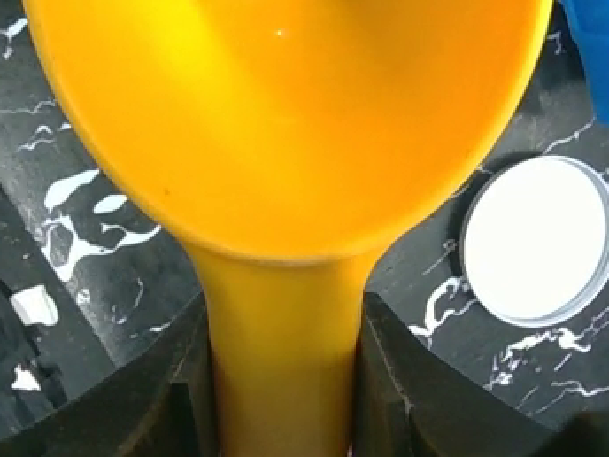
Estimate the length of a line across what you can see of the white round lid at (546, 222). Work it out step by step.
Physical span ≈ 8.6 cm
Endpoints: (507, 322), (572, 159)
Span in pixels = √((572 - 507)² + (322 - 159)²) = 175 px
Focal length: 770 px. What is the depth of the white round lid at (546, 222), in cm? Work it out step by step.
Depth = focal length × physical span / span in pixels = 770 × 8.6 / 175 = 37.8 cm
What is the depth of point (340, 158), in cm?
9.6
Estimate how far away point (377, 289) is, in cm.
36.7
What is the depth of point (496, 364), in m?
0.39
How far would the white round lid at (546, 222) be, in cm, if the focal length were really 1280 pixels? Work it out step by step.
Depth = focal length × physical span / span in pixels = 1280 × 8.6 / 175 = 62.9 cm
